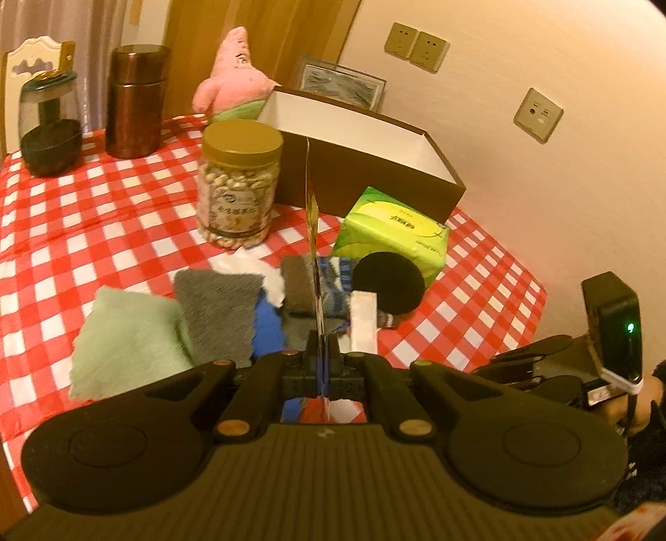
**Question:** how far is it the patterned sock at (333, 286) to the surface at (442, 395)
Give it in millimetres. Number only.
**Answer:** 278

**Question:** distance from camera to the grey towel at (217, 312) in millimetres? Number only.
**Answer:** 229

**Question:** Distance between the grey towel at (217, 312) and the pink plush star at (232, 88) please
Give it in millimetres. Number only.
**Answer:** 473

